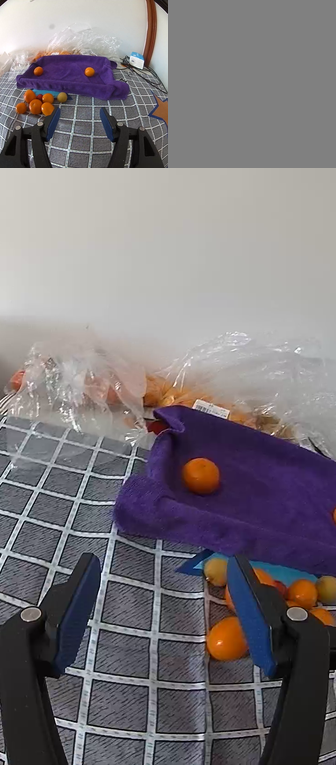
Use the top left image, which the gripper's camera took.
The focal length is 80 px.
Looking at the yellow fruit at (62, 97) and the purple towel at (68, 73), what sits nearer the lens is the yellow fruit.
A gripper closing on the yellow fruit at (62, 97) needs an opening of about 3 centimetres.
